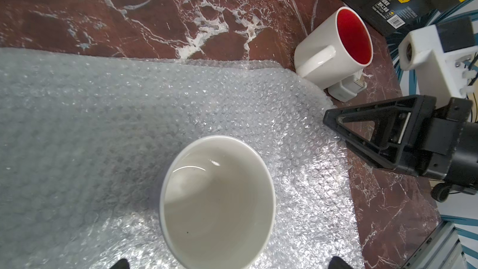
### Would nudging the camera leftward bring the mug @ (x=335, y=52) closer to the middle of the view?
no

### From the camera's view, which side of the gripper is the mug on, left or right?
right

